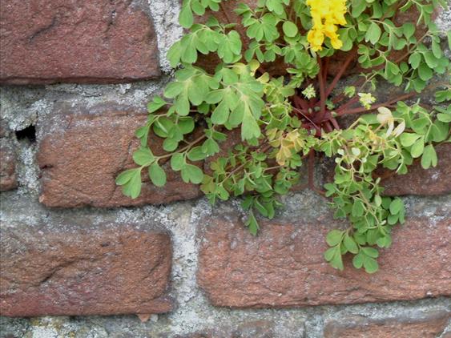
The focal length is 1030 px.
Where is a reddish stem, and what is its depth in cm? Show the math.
Pixel: (342, 70)
Edges: (327, 95), (356, 48)
Apparent span = √((356 − 327)² + (95 − 48)²) = 55 px
Physical span ≈ 4.1 cm
Depth = focal length × physical span ÷ apparent span = 1030 × 4.1 ÷ 55 = 76.8 cm
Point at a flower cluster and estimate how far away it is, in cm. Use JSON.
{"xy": [326, 13], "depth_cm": 71.9}
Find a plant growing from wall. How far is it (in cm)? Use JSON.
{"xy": [312, 90], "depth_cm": 75.8}
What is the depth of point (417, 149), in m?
0.756
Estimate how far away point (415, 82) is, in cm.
77.3
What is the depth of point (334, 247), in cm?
79.5
